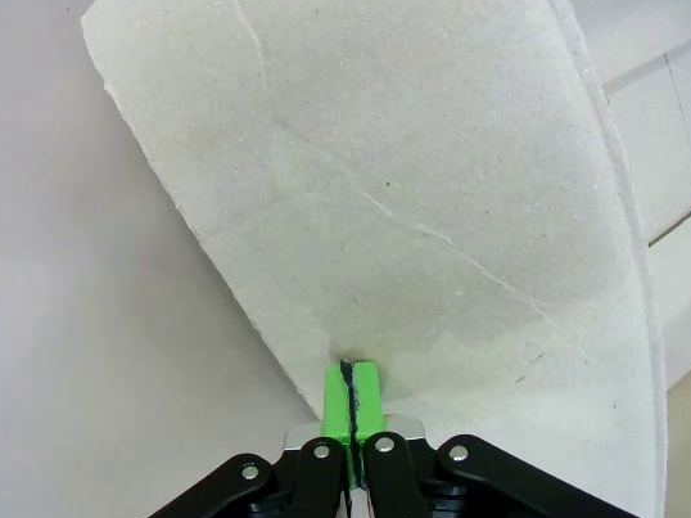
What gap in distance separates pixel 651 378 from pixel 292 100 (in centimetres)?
14.1

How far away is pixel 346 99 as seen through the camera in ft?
0.377

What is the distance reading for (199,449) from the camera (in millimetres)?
235

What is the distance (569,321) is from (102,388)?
0.722 ft

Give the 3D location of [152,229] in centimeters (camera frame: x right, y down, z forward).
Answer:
(-8.5, -1.3, 19.3)

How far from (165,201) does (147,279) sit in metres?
0.038

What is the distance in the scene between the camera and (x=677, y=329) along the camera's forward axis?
25.0cm

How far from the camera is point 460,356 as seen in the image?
14.4 cm

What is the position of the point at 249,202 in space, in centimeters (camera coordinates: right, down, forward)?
(-3.0, -1.8, 14.5)

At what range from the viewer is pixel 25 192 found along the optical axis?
0.179 m

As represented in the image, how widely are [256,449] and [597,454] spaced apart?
0.174 m

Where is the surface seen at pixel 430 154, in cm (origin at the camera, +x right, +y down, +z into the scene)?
(2.2, -2.6, 11.5)

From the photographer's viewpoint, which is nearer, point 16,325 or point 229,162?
point 229,162

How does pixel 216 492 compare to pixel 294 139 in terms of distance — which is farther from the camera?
pixel 294 139

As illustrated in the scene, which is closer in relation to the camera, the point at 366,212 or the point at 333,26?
the point at 333,26

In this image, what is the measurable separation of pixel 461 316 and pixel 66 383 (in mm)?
206

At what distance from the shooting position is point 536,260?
0.118 metres

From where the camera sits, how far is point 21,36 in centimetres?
15.5

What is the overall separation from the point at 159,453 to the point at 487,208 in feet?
0.723

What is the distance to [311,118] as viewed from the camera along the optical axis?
0.121 m

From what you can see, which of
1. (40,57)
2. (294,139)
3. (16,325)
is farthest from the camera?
(16,325)

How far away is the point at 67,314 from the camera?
0.658 feet

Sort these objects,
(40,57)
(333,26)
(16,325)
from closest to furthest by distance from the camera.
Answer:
(333,26)
(40,57)
(16,325)
